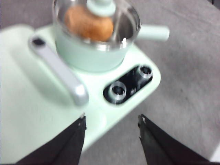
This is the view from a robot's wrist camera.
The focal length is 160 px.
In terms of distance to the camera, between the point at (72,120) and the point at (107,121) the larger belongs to the point at (107,121).
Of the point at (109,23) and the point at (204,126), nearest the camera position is the point at (109,23).
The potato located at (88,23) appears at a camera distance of 276 mm.
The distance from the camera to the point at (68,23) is 280 mm.
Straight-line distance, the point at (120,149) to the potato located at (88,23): 249 mm.
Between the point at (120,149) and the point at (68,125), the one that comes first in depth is the point at (68,125).
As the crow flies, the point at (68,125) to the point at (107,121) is 72 mm.
